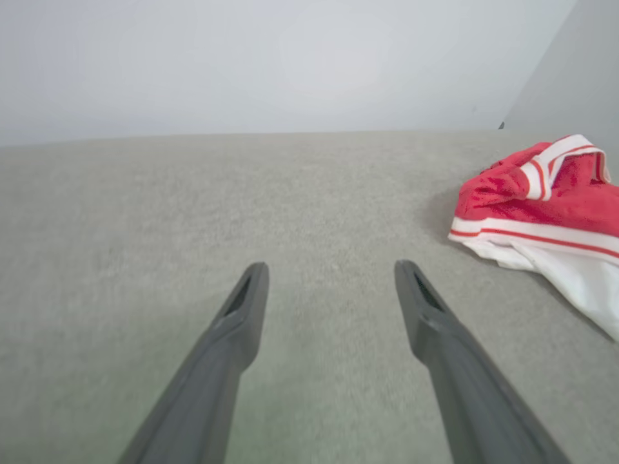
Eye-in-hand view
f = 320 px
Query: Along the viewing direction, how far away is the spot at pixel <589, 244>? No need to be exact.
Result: I'd estimate 22 cm.
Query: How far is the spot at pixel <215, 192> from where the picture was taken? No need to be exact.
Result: I'd say 27 cm.
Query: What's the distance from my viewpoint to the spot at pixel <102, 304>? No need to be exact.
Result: 20 cm or so.
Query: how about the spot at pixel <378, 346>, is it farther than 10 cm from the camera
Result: Yes
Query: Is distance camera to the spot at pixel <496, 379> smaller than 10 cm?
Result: Yes
